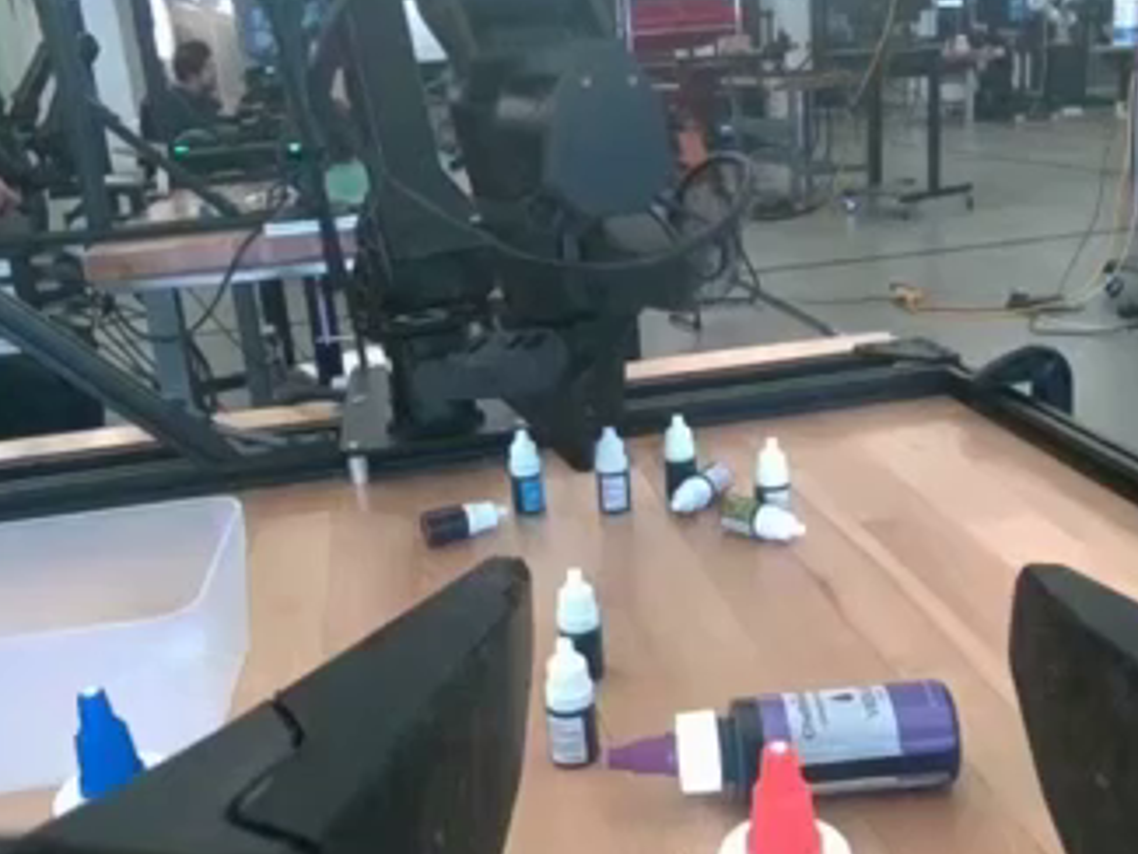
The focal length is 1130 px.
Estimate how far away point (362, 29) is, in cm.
67.1
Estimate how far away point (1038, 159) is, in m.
4.98
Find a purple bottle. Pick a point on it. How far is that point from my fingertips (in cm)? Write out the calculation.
Where the fingertips would meet: at (773, 627), depth: about 10.9 cm
Purple bottle: at (870, 736), depth: about 37.9 cm
Ahead = object depth - fingertip depth = 37.9 - 10.9 = 27.0 cm
Right of the fingertips: about 5.9 cm
Down from the fingertips: about 8.3 cm
Total distance = sqrt(ahead^2 + right^2 + down^2) = sqrt(27.0^2 + 5.9^2 + 8.3^2) = 28.9 cm
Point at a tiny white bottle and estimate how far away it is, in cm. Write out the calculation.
Pixel: (569, 698)
Opposite edges: (564, 638), (574, 764)
Apparent span = sqrt((574 - 564)^2 + (764 - 638)^2) = 126 px
Physical span: about 4.6 cm
Distance from the camera = focal length * physical span / apparent span = 1130 * 4.6 / 126 = 41.3 cm
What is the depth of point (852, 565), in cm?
56.7
